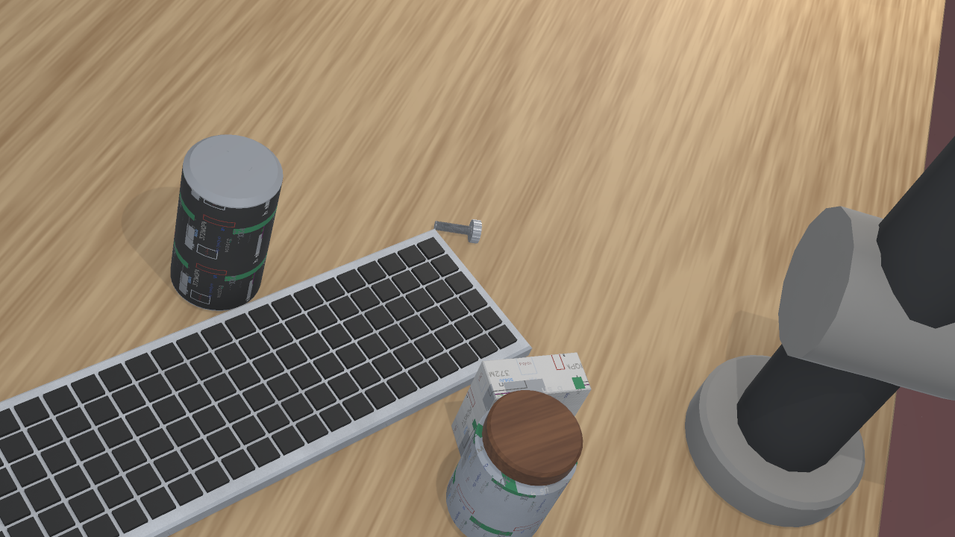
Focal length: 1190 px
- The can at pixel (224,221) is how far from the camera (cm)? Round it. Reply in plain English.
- It's 78 cm away.
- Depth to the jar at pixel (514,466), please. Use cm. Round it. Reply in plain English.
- I'd say 73 cm.
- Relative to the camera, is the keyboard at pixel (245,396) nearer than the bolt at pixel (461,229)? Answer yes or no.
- Yes
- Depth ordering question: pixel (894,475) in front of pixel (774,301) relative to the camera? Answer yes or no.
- No
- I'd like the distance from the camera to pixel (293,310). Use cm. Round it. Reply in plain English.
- Pixel (293,310) sits about 86 cm away.
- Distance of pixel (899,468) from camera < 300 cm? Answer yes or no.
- Yes
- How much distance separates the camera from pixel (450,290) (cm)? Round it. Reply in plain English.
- Approximately 91 cm.
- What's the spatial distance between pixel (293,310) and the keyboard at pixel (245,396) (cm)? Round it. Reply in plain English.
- About 8 cm apart.
